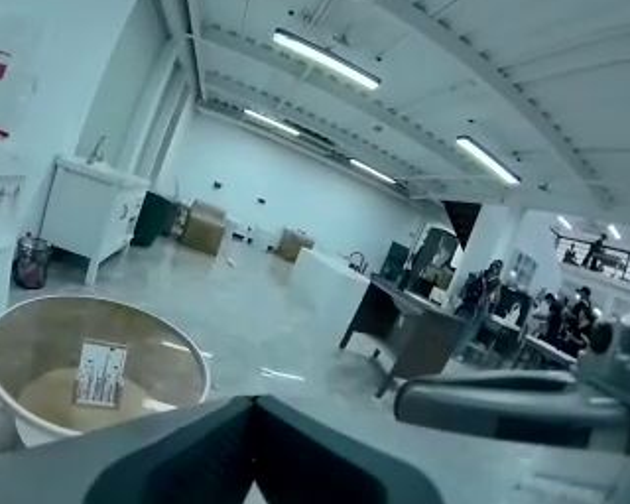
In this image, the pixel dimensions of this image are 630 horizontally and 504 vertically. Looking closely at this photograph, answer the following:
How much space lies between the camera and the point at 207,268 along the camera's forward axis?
329.0 cm

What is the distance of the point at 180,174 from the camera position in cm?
429.1

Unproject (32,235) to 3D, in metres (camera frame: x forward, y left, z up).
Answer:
(1.378, 1.804, 0.100)

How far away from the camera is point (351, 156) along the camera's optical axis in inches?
190.44

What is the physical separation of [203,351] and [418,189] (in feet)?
15.18

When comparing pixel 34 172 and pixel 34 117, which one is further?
pixel 34 172

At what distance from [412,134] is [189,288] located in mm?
3539

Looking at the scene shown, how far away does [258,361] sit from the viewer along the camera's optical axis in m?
1.84

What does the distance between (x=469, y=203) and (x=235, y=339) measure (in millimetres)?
5045

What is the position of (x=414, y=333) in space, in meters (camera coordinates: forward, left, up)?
(1.994, -0.674, -0.541)

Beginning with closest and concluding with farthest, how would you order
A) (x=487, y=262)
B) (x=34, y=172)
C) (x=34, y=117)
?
(x=34, y=117)
(x=34, y=172)
(x=487, y=262)

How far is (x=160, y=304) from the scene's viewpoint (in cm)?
191.5

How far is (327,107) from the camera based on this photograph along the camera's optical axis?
14.429ft

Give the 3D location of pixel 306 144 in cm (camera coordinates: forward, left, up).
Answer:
(466.8, 10.2, 172.8)

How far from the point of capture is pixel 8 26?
51.0cm

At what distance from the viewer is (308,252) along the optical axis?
4.24m

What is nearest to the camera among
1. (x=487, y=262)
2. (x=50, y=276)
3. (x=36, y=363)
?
(x=36, y=363)

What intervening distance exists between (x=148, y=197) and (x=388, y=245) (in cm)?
391.2

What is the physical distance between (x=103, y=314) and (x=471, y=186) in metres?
5.71

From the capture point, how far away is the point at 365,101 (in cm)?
376.1

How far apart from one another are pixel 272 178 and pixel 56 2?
3.86m
